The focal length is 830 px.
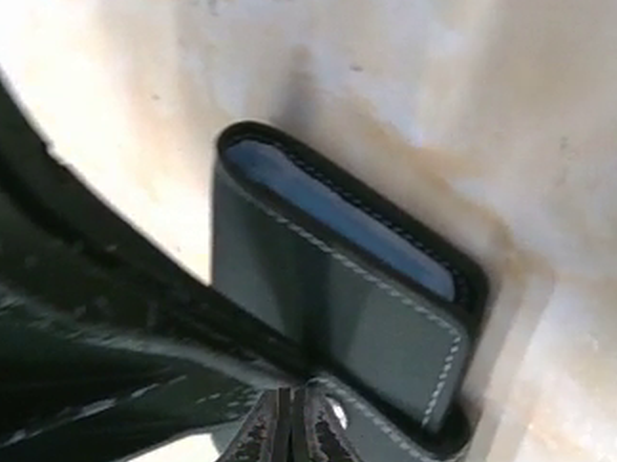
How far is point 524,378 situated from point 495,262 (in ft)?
0.09

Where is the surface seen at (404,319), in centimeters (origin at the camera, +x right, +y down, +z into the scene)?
(2.0, 1.9, 17.1)

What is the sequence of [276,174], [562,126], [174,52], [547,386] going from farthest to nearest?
[174,52], [276,174], [547,386], [562,126]

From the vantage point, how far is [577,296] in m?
0.15

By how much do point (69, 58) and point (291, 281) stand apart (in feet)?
0.40

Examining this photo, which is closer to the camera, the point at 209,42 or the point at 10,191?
the point at 10,191

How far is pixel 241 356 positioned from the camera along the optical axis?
0.17 metres

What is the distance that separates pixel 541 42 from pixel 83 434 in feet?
0.39

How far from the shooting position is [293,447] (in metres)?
0.11

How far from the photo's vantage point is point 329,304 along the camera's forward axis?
0.19 meters

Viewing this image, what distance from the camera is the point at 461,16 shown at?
14.6 centimetres

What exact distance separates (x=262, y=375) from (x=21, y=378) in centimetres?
5.0

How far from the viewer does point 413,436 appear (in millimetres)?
180

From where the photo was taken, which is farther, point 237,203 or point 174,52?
point 174,52

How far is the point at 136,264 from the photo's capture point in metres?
0.16

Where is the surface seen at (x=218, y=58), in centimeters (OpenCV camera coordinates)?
(-2.2, -4.2, 20.5)

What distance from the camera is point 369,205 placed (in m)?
0.18

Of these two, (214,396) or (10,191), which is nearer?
(10,191)

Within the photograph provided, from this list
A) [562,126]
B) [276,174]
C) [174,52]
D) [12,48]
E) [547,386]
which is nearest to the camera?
[562,126]

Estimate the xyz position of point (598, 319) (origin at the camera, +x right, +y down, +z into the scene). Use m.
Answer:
(0.053, 0.016, 0.149)

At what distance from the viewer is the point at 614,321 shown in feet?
0.48

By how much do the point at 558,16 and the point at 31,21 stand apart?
197 mm

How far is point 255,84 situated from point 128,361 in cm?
7.3
